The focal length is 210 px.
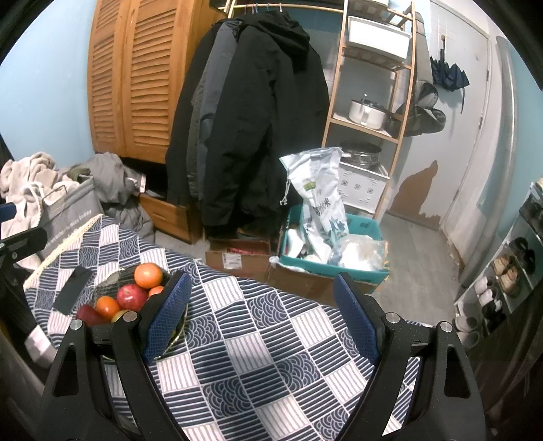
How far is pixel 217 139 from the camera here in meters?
0.553

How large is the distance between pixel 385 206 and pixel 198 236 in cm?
106.4

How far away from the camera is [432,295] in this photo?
2.881 ft

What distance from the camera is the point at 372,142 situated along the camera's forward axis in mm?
866

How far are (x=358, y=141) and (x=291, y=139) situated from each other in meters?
0.461

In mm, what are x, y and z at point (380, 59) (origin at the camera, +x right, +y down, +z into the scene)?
(478, -650, 562)

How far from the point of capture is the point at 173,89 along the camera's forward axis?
0.599 meters

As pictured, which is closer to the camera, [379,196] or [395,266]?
[379,196]

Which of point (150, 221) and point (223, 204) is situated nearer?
point (223, 204)

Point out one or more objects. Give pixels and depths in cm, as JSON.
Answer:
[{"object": "bowl", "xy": [115, 276], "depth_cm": 41.2}]

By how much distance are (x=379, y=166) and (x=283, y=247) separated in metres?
0.552

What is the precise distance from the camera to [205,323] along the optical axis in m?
0.366

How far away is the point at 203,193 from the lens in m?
0.654

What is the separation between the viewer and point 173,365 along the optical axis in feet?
0.934

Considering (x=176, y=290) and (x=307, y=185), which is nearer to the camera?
(x=176, y=290)

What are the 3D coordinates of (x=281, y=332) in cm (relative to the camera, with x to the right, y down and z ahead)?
(3.7, 22.9, 37.8)

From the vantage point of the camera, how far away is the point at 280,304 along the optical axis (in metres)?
0.419

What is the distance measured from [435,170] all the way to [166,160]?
5.874 ft
